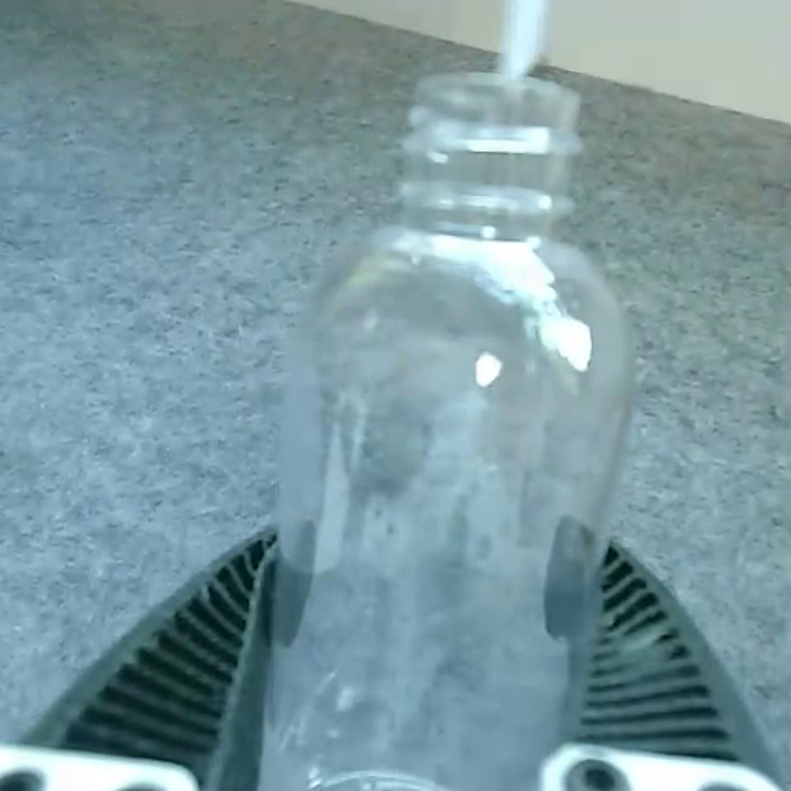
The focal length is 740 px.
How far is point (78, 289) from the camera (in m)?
0.30
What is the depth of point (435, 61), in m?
0.44
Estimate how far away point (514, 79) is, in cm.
41.6
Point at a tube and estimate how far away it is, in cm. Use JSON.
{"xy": [523, 33], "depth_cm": 43.7}
